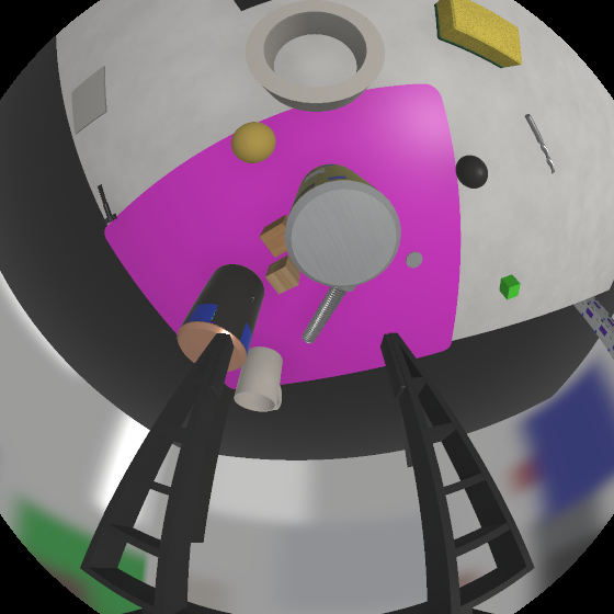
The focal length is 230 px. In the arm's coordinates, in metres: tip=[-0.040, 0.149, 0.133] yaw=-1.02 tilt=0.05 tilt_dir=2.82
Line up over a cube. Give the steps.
Cube: pixel (283, 274)
Where the gripper would land: (312, 224)
Error right in the image ≈ -0.030 m
Error up in the image ≈ -0.049 m
Image right, in the arm's axes = (cos(yaw), sin(yaw)) = (cos(-1.02), sin(-1.02)) = (0.523, -0.852)
Image up, in the arm's axes = (-sin(yaw), cos(yaw)) = (0.852, 0.523)
Move = error right × image right + error up × image up = -0.030 × (0.523, -0.852) + (-0.049) × (0.852, 0.523) = (-0.057, 0.000) m
New position = tip + move = (-0.040, 0.149) + (-0.057, 0.000) = (-0.097, 0.149) m
Length of the move = √((-0.057)² + 0.000²) = 0.057 m
Lined up to begin with (within 0.02 m)? 0.057 ≥ 0.02, so no
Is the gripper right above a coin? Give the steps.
Coin: pixel (413, 259)
Where the gripper would land: (312, 224)
Error right in the image ≈ 0.123 m
Error up in the image ≈ -0.035 m
Image right, in the arm's axes = (cos(yaw), sin(yaw)) = (cos(-1.02), sin(-1.02)) = (0.523, -0.852)
Image up, in the arm's axes = (-sin(yaw), cos(yaw)) = (0.852, 0.523)
Move = error right × image right + error up × image up = 0.123 × (0.523, -0.852) + (-0.035) × (0.852, 0.523) = (0.035, -0.123) m
New position = tip + move = (-0.040, 0.149) + (0.035, -0.123) = (-0.005, 0.026) m
Length of the move = √(0.035² + (-0.123)²) = 0.128 m
Lined up (within 0.02 m)? 0.128 ≥ 0.02, so no
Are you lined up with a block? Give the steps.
Block: pixel (275, 236)
Where the gripper would land: (312, 224)
Error right in the image ≈ -0.035 m
Error up in the image ≈ -0.003 m
Image right, in the arm's axes = (cos(yaw), sin(yaw)) = (cos(-1.02), sin(-1.02)) = (0.523, -0.852)
Image up, in the arm's axes = (-sin(yaw), cos(yaw)) = (0.852, 0.523)
Move = error right × image right + error up × image up = -0.035 × (0.523, -0.852) + (-0.003) × (0.852, 0.523) = (-0.021, 0.028) m
New position = tip + move = (-0.040, 0.149) + (-0.021, 0.028) = (-0.061, 0.177) m
Length of the move = √((-0.021)² + 0.028²) = 0.035 m
Lined up (within 0.02 m)? 0.035 ≥ 0.02, so no
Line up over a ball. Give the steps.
Ball: pixel (253, 143)
Where the gripper would land: (312, 224)
Error right in the image ≈ -0.047 m
Error up in the image ≈ 0.088 m
Image right, in the arm's axes = (cos(yaw), sin(yaw)) = (cos(-1.02), sin(-1.02)) = (0.523, -0.852)
Image up, in the arm's axes = (-sin(yaw), cos(yaw)) = (0.852, 0.523)
Move = error right × image right + error up × image up = -0.047 × (0.523, -0.852) + 0.088 × (0.852, 0.523) = (0.050, 0.086) m
New position = tip + move = (-0.040, 0.149) + (0.050, 0.086) = (0.010, 0.235) m
Length of the move = √(0.050² + 0.086²) = 0.099 m
Lined up to begin with (within 0.02 m)? 0.099 ≥ 0.02, so no
